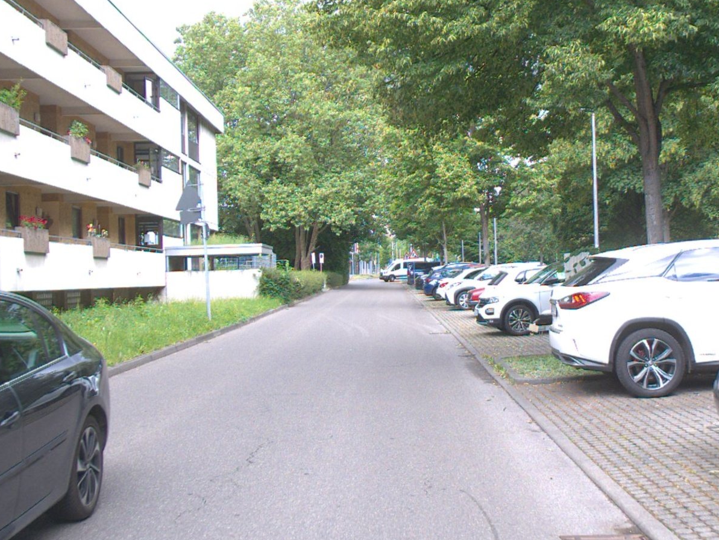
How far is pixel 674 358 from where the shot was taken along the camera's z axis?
427 inches

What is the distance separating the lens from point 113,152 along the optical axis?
126ft

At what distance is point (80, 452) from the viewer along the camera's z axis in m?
5.82

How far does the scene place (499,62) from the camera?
14.7 meters

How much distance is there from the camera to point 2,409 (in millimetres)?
4783

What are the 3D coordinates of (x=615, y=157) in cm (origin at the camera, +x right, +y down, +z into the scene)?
(1043, -438, 3919)

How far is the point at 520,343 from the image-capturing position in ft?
63.2

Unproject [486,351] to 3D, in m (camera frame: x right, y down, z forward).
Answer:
(2.35, 1.44, 17.99)

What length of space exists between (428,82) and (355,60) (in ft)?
5.85

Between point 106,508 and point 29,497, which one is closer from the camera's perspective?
point 29,497

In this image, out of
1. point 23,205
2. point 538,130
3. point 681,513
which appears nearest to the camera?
point 681,513

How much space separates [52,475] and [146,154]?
39.9m

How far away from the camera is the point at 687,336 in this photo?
35.8 ft

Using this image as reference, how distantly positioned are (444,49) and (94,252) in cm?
1969

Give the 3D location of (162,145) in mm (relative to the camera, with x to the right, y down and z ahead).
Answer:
(-8057, -4885, 40341)

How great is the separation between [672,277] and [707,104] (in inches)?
318

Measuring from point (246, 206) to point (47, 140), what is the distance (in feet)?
147

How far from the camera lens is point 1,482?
463cm

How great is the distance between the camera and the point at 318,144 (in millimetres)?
72254

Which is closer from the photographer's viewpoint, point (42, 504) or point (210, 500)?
point (42, 504)

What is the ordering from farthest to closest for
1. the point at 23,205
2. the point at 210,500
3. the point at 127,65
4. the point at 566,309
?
the point at 127,65, the point at 23,205, the point at 566,309, the point at 210,500

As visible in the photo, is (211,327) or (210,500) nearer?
(210,500)

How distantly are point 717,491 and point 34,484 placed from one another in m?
4.32
